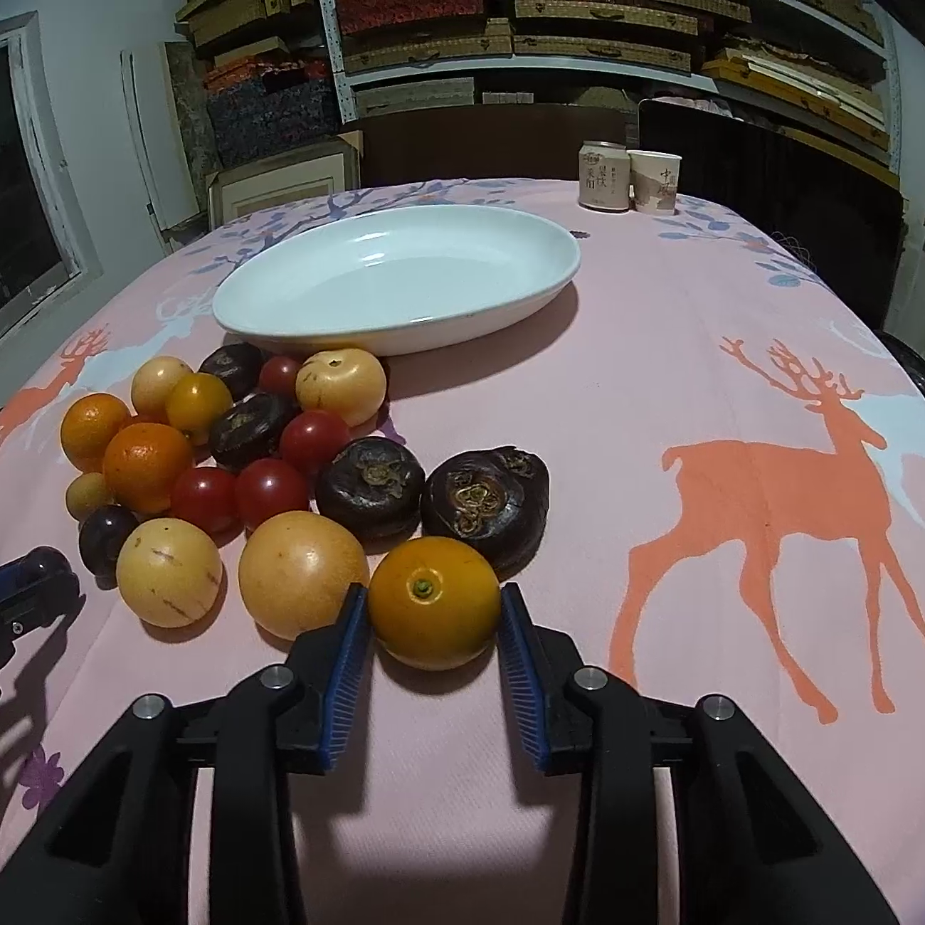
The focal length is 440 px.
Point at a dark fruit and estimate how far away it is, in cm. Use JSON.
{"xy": [371, 486], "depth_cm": 14.9}
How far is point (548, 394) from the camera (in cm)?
20.3
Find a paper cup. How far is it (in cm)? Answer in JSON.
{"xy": [652, 168], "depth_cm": 37.6}
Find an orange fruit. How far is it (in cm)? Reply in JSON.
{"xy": [434, 592], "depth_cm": 10.5}
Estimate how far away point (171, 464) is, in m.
0.165
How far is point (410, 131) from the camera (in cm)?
104.2
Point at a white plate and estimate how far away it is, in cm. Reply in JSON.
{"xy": [423, 277], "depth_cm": 29.7}
